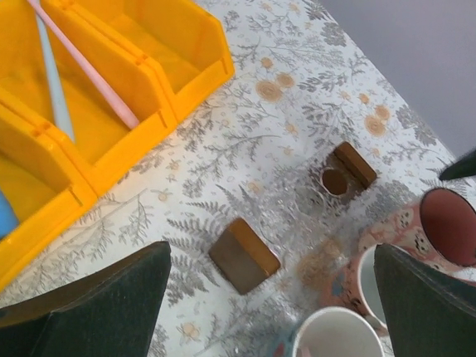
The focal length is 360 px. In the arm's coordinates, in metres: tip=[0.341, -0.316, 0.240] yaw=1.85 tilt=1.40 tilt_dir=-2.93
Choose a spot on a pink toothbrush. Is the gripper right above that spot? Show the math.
Pink toothbrush: pixel (121, 108)
Where the gripper would land: (181, 334)
Error right in the picture ≈ -0.100 m
Error up in the picture ≈ 0.222 m
Picture right, in the arm's axes = (cos(yaw), sin(yaw)) = (cos(1.85), sin(1.85)) = (-0.276, 0.961)
Picture up, in the arm's axes = (-sin(yaw), cos(yaw)) = (-0.961, -0.276)
Move = error right * picture right + error up * picture up = -0.100 * (-0.276, 0.961) + 0.222 * (-0.961, -0.276) = (-0.186, -0.157) m
New position = tip + move = (0.341, -0.316) + (-0.186, -0.157) = (0.155, -0.473) m
Length of the move = sqrt((-0.186)^2 + (-0.157)^2) = 0.243 m
Lined up (within 0.02 m)? 0.243 >= 0.02, so no
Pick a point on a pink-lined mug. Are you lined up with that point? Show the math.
Pink-lined mug: pixel (443, 232)
Where the gripper would land: (181, 334)
Error right in the picture ≈ 0.262 m
Error up in the picture ≈ 0.112 m
Picture right, in the arm's axes = (cos(yaw), sin(yaw)) = (cos(1.85), sin(1.85)) = (-0.276, 0.961)
Picture up, in the arm's axes = (-sin(yaw), cos(yaw)) = (-0.961, -0.276)
Move = error right * picture right + error up * picture up = 0.262 * (-0.276, 0.961) + 0.112 * (-0.961, -0.276) = (-0.180, 0.221) m
New position = tip + move = (0.341, -0.316) + (-0.180, 0.221) = (0.161, -0.095) m
Length of the move = sqrt((-0.180)^2 + 0.221^2) = 0.285 m
Lined up (within 0.02 m)? 0.285 >= 0.02, so no
